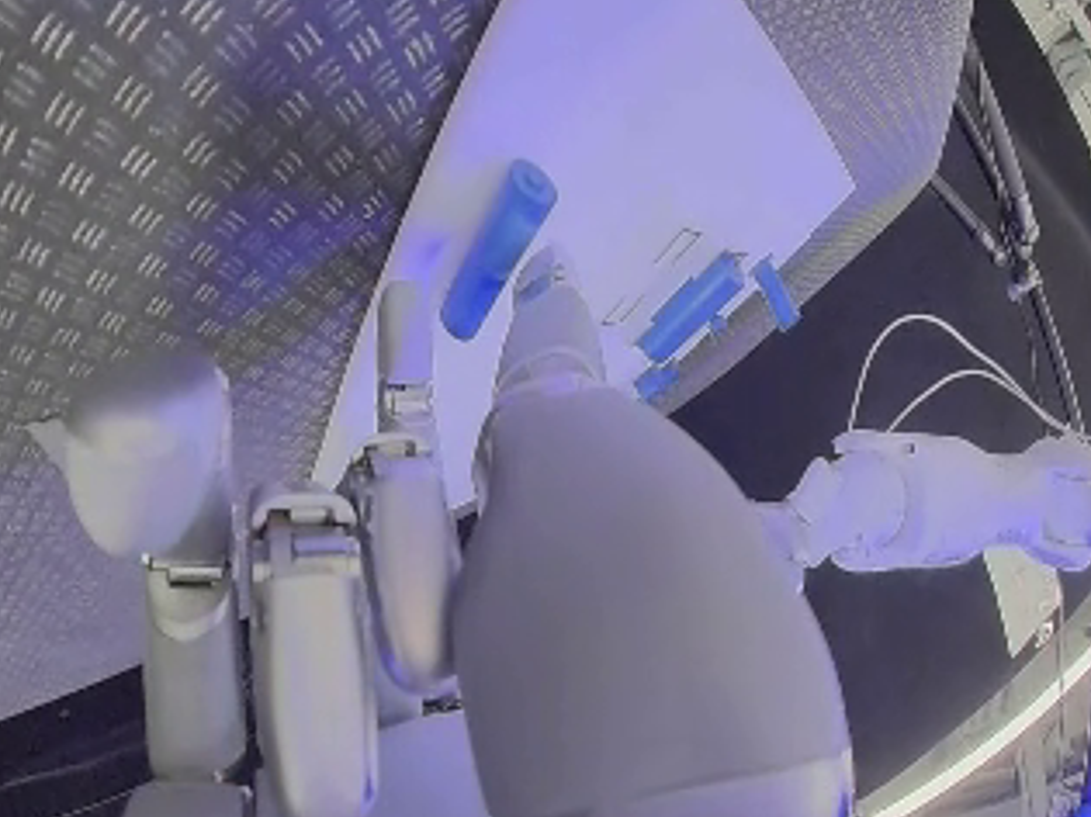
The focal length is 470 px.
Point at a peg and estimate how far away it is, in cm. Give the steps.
Position in the image: (500, 247)
Opposite edges: (455, 337), (539, 170)
Apparent size = sqrt((539 - 455)**2 + (337 - 170)**2) = 187 px
True size ~ 4.9 cm
Distance = focal length * true size / apparent size = 470 * 4.9 / 187 = 12.3 cm
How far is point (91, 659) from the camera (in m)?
0.254
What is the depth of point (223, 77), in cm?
6.8
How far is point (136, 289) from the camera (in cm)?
9.1
